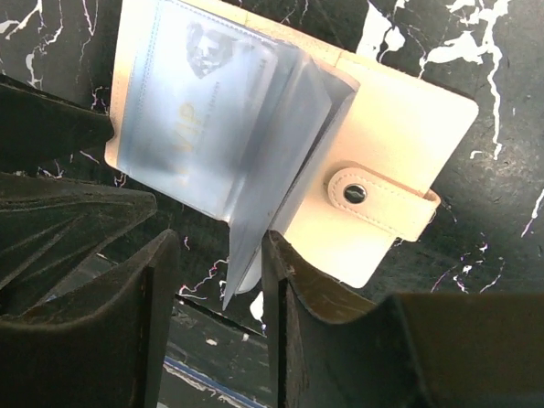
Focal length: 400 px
Q: If this photo were rotated a quarter turn clockwise, which part would the tan cover at pixel (408, 119) end up in, top or bottom?
[A] bottom [B] top
A: [A] bottom
Q: If each half of the frame held a separate inventory, which half's inventory, right or left, would contain the tan cover at pixel (408, 119)?
[A] left [B] right
A: [B] right
